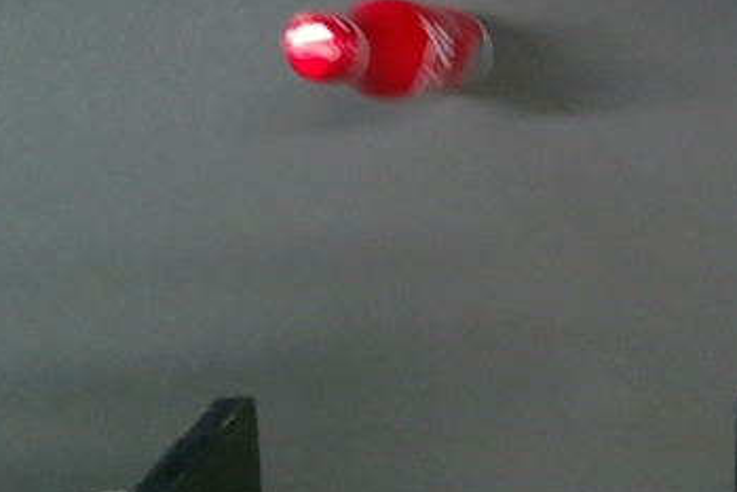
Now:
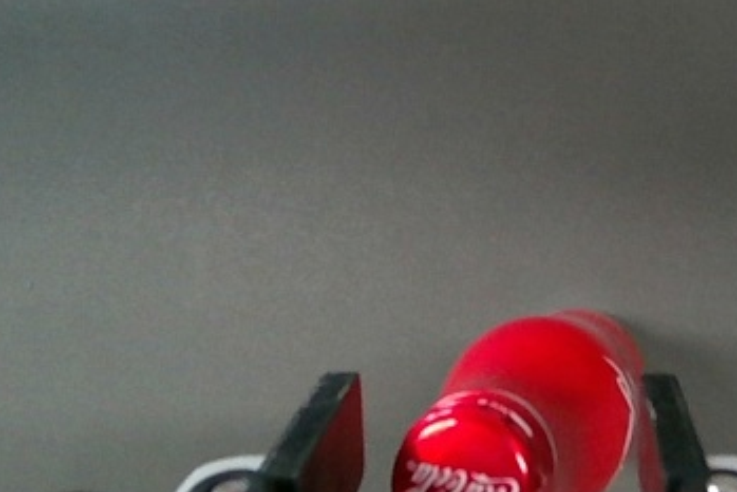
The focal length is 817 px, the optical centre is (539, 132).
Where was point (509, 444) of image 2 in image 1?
[330, 29]
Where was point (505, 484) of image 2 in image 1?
[334, 49]
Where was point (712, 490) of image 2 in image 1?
on the gripper
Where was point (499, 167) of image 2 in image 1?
out of view
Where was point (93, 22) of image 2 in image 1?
out of view
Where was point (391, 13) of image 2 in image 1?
out of view
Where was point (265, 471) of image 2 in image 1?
on the gripper
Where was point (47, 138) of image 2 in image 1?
out of view
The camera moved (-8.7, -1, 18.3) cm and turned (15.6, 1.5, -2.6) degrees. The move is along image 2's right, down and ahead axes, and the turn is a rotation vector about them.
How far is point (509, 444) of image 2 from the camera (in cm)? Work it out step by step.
In image 1: (330, 29)
Lens distortion: small
With the camera's turn undone = (330, 29) rotated by (-15.6, -1.5, 2.6) degrees = (306, 243)
Disparity in x = 306 - 509 = -203 px
Pixels from centre = 306 - 539 = -233 px
Depth = (focal length · move right - pixels from centre · move ahead) / disparity = (817 · (-8.7) - (-233) · 18.3) / (-203) = (-7107.9 - (-4263.9)) / (-203) = -2844 / (-203) = 14.0 cm
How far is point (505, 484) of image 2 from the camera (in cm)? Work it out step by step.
In image 1: (334, 49)
Lens distortion: small
With the camera's turn undone = (334, 49) rotated by (-15.6, -1.5, 2.6) degrees = (308, 263)
Disparity in y = 263 - 484 = -221 px
Pixels from centre = 263 - 132 = 131 px
Depth = (focal length · move down - pixels from centre · move ahead) / disparity = (817 · (-1) - 131 · 18.3) / (-221) = (-817 - 2397.3) / (-221) = -3214.3 / (-221) = 14.5 cm
